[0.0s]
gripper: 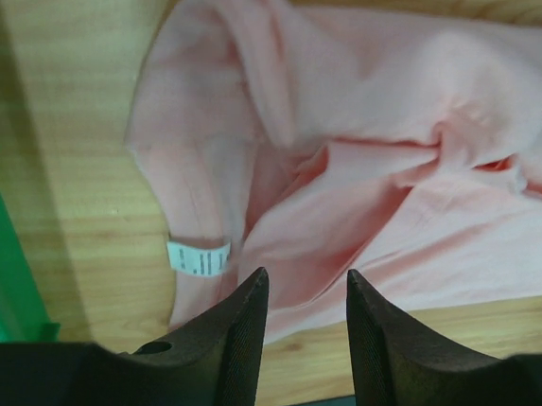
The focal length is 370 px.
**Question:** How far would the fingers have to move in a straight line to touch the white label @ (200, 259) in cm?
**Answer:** 8.2

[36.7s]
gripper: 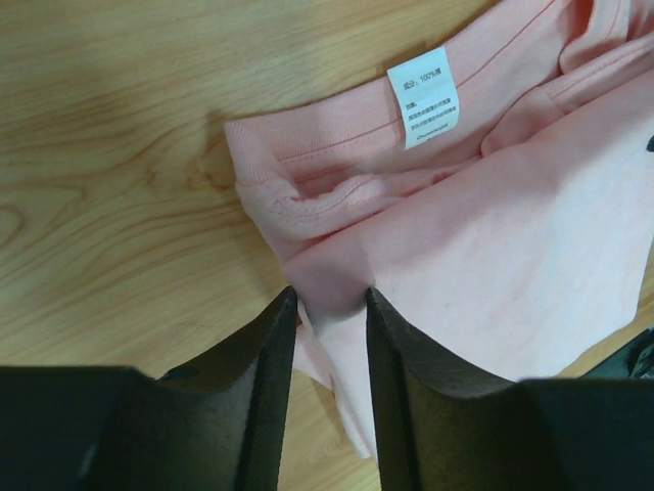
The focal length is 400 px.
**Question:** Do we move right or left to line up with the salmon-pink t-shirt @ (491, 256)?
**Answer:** right

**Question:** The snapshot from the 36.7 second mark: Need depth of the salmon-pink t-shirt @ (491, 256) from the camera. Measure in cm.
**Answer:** 17.0

